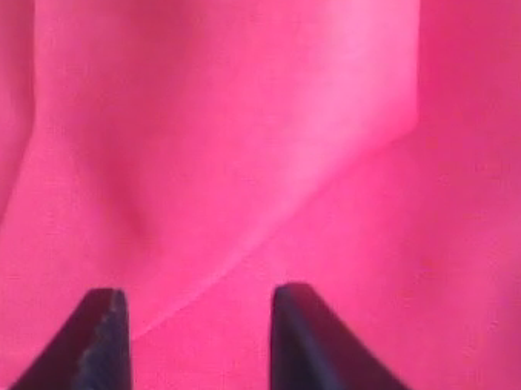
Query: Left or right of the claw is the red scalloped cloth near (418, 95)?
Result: The lateral correction needed for the red scalloped cloth is to the right.
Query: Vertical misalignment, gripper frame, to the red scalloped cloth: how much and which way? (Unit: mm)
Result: Aligning the fingers with the red scalloped cloth, as seen in the wrist camera, takes a vertical move of 11 millimeters up.
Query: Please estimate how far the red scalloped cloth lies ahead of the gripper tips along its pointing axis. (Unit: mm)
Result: Depth-wise, along the approach, the red scalloped cloth lies in front of the fingers by 94 millimeters.
